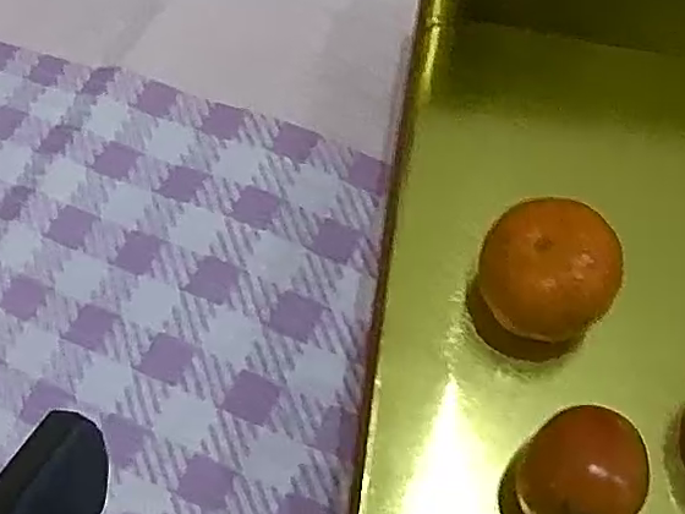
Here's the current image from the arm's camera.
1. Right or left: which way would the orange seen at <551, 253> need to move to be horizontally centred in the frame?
left
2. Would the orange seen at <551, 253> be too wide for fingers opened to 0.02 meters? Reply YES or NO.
YES
